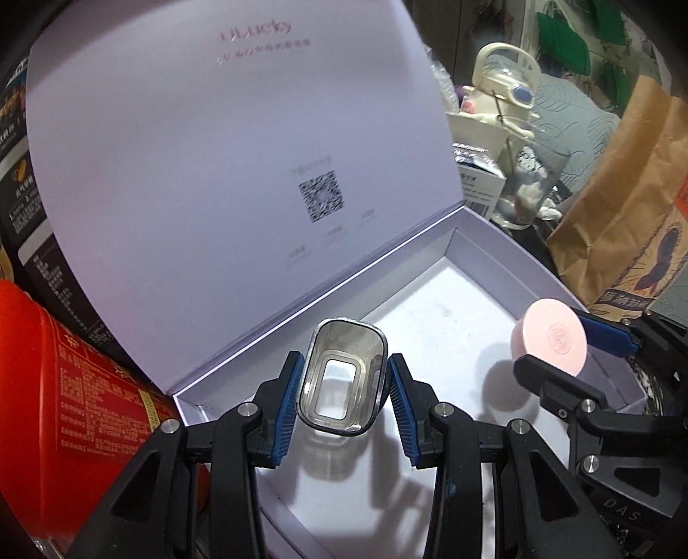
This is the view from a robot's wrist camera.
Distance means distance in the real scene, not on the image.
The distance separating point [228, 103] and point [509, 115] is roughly 0.311 metres.
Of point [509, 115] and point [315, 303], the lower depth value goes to point [315, 303].
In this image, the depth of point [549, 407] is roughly 0.080 metres.
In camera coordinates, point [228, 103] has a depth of 0.077 metres.
